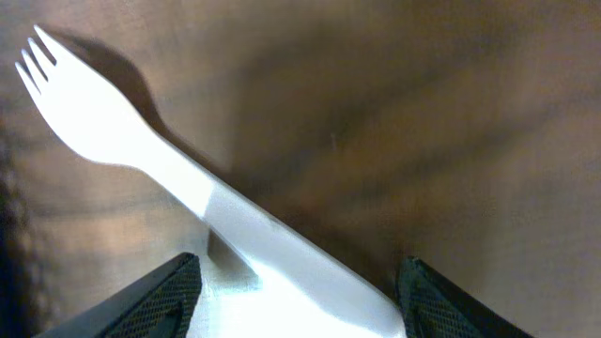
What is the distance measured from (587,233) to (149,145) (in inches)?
5.42

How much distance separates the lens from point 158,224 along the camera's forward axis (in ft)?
0.353

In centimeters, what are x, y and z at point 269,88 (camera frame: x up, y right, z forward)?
(2.5, -0.9, 9.5)

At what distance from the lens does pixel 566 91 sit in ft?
0.273

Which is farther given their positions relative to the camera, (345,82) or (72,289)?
(72,289)

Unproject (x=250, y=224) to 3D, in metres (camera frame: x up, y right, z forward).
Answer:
(-0.019, -0.016, 0.102)

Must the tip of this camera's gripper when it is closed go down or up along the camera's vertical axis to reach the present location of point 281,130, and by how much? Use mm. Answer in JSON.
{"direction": "up", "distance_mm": 47}

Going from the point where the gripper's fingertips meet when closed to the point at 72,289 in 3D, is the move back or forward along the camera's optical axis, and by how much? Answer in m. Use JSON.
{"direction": "forward", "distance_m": 0.022}

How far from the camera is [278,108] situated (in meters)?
0.096

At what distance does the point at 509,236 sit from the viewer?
90 mm

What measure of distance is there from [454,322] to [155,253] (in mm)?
96

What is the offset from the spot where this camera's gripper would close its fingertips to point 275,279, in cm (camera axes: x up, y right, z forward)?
(-0.3, -0.7, 0.8)

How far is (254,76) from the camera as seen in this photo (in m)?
0.096

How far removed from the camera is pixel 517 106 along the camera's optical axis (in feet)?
0.280

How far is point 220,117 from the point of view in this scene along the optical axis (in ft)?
0.325

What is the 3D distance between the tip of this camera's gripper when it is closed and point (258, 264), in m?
0.016

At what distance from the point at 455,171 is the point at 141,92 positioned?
104mm

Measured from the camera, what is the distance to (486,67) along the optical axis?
0.280 feet

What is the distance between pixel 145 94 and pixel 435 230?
0.104 meters

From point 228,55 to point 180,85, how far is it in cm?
1.9

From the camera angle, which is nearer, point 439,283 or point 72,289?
point 439,283

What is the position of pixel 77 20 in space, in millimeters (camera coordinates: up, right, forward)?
(50, -75, 102)

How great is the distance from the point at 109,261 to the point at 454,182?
0.404 ft

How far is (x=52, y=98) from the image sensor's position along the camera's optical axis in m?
0.107

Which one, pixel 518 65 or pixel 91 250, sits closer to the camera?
pixel 518 65
